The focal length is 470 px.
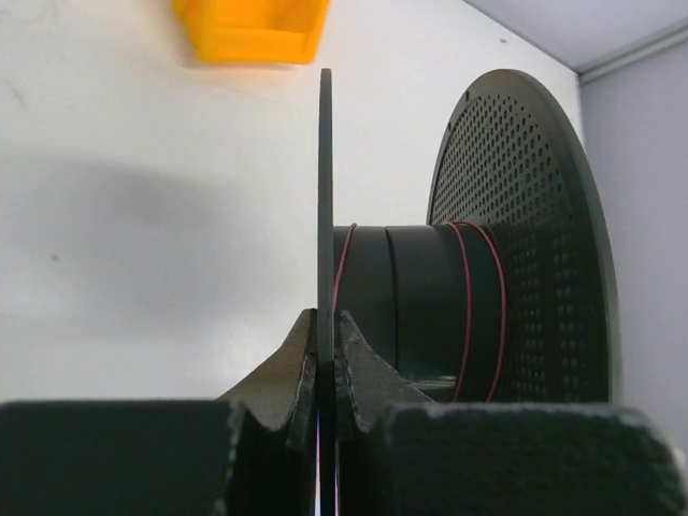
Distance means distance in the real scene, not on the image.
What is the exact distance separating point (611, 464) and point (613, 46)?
3.133 ft

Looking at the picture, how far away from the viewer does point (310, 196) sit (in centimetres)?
47.0

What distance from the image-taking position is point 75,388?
1.072 feet

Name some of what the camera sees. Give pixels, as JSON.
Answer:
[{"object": "thin red cable", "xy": [469, 290]}]

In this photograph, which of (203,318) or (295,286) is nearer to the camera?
(203,318)

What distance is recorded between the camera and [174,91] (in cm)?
40.1

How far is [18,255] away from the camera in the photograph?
0.318 meters

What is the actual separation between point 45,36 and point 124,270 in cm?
18.6

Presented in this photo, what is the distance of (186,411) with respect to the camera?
33 millimetres

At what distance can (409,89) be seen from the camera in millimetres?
580

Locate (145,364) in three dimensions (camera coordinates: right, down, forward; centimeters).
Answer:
(-15.4, 8.3, 35.7)

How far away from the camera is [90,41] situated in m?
0.366

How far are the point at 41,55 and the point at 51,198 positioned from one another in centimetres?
11.0

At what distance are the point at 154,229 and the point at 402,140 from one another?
1.029ft

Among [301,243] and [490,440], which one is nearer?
[490,440]

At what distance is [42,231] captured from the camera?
12.92 inches

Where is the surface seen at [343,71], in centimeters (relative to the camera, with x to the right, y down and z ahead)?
(-0.1, -20.7, 52.1)
